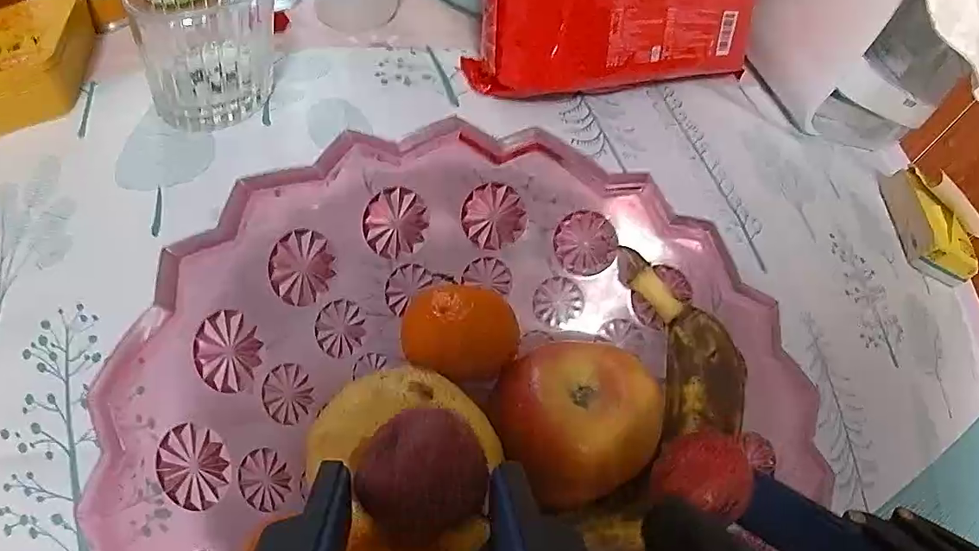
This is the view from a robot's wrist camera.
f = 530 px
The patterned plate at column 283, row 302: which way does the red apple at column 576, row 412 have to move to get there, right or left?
Left.
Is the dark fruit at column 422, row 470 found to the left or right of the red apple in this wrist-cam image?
Left.
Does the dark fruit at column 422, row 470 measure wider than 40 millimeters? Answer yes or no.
No.
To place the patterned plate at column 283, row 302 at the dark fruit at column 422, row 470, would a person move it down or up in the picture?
Down.
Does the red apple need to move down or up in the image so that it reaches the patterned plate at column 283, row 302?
Up.
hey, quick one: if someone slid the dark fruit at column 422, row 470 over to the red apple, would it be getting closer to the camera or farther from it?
Farther.
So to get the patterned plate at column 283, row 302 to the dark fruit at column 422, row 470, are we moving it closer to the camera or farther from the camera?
Closer.
